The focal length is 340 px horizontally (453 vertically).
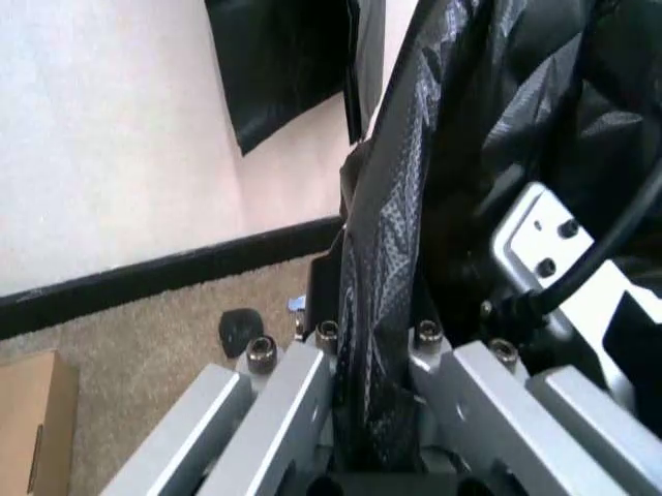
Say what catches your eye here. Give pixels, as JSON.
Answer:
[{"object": "black film", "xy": [388, 280]}]

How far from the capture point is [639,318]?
130 mm

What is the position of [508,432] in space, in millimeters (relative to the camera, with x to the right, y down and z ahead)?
(35, 26, 64)

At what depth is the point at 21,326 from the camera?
17.12 inches

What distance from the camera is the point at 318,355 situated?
8.4 centimetres

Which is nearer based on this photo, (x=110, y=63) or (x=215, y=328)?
(x=110, y=63)

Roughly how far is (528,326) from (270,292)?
428mm

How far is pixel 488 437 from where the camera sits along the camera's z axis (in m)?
0.07

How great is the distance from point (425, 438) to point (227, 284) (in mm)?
469

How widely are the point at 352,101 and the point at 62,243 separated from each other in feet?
1.22

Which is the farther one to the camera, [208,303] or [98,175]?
[208,303]

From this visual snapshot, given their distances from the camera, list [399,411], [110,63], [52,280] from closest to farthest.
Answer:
[399,411]
[110,63]
[52,280]

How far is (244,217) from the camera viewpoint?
19.47 inches

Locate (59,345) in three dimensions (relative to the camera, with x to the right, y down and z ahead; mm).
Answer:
(-357, 95, 439)

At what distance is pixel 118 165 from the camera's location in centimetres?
38.2

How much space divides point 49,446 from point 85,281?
0.538 ft

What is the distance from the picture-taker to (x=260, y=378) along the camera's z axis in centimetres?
9.0

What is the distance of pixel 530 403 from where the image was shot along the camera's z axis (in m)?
0.07
